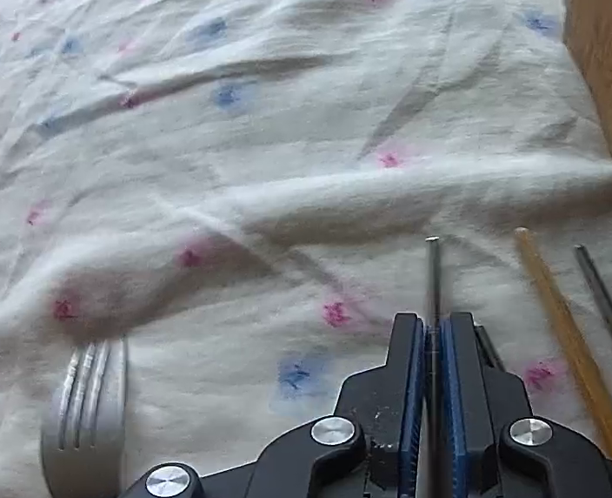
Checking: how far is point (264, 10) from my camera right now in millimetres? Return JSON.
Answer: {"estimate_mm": 192}
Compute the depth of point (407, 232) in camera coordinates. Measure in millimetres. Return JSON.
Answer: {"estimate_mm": 139}
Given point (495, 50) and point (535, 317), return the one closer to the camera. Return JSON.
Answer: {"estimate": "point (535, 317)"}
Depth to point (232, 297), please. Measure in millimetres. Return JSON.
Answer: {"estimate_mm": 143}
